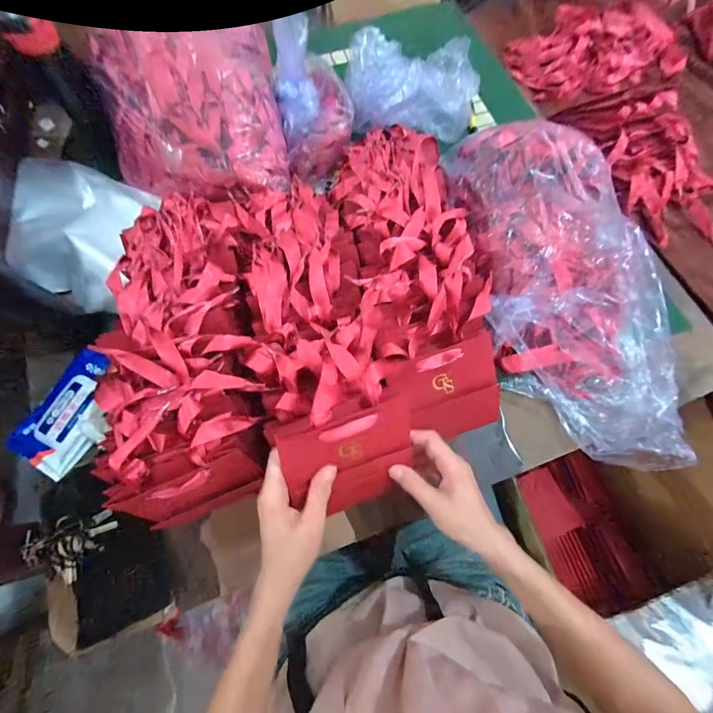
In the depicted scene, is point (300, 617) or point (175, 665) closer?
point (300, 617)

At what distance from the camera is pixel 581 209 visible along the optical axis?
1.483 ft

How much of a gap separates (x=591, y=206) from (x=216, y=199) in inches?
20.26

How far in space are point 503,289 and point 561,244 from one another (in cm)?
8.5

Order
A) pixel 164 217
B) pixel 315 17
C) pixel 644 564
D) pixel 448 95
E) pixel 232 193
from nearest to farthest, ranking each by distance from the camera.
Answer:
pixel 164 217, pixel 232 193, pixel 448 95, pixel 644 564, pixel 315 17

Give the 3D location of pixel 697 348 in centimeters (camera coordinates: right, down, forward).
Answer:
(49.5, -1.1, 49.9)

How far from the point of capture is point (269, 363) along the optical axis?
1.271 feet

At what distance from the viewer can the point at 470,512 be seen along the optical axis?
33.9 centimetres

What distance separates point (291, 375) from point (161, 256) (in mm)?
235

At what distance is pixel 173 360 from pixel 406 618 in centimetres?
38.9

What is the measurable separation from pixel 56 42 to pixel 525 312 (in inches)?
28.82

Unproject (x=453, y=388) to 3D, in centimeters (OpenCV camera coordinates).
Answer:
(12.4, 4.1, 43.8)

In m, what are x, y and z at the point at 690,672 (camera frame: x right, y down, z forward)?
(0.511, 0.483, 0.525)

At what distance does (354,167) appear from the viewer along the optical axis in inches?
19.62

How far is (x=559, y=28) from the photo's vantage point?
732 millimetres

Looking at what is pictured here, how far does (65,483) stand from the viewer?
45.5 cm

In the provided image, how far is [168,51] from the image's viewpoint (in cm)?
46.3

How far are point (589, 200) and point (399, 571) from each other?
586 millimetres

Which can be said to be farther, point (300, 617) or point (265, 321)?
point (300, 617)

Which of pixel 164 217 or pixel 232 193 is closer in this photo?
pixel 164 217

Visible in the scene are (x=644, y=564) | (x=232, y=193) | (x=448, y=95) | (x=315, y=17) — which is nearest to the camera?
(x=232, y=193)

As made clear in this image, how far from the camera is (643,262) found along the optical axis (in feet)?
1.328

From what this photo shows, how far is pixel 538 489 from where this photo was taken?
0.858m
